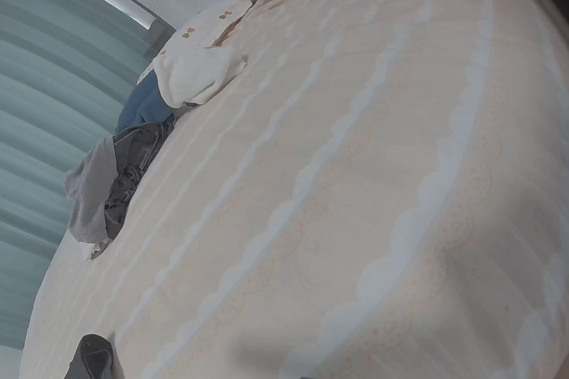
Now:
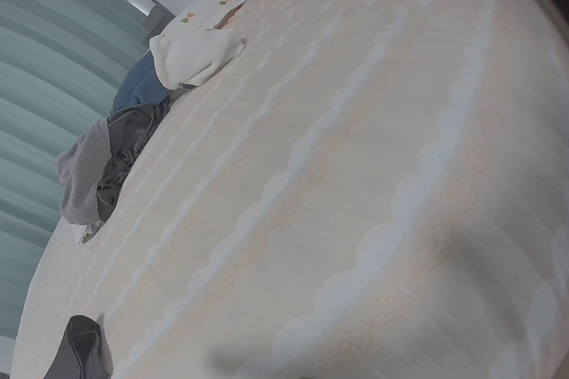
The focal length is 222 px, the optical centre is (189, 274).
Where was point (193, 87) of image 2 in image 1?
[196, 105]
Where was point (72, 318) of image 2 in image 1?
[85, 337]
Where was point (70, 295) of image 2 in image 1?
[80, 311]
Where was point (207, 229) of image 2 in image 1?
[216, 256]
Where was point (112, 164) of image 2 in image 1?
[118, 182]
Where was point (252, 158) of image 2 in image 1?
[258, 185]
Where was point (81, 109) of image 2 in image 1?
[86, 123]
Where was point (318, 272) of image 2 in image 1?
[321, 303]
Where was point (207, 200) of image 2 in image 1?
[214, 226]
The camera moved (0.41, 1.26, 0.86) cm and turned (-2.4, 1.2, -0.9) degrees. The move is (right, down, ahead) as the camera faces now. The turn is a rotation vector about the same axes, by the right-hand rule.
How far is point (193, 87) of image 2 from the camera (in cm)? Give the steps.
Same point in image 1: (196, 105)
Lens distortion: too large to triangulate
Estimated depth: about 34.4 cm
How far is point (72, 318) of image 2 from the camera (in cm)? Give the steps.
Same point in image 1: (85, 337)
Lens distortion: too large to triangulate
Estimated depth: about 23.6 cm
